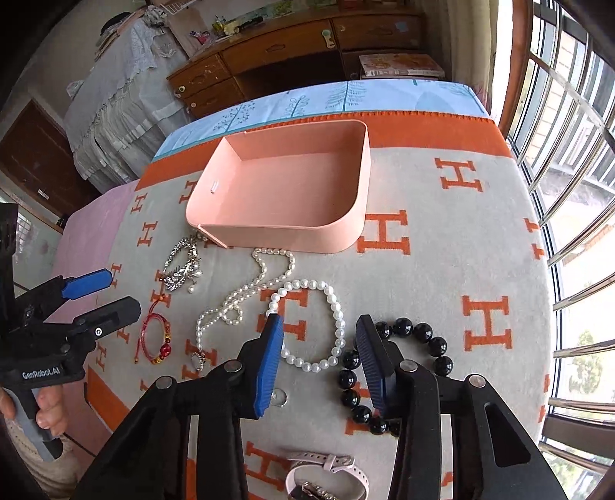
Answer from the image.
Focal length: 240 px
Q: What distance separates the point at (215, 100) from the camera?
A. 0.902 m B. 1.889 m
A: A. 0.902 m
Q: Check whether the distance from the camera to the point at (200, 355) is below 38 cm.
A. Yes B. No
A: A. Yes
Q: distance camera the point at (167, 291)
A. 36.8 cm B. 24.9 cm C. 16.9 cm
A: B. 24.9 cm
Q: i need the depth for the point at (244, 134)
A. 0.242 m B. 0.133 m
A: A. 0.242 m
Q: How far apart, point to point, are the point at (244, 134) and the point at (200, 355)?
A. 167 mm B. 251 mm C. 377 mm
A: B. 251 mm
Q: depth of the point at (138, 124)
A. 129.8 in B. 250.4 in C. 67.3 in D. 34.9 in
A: D. 34.9 in
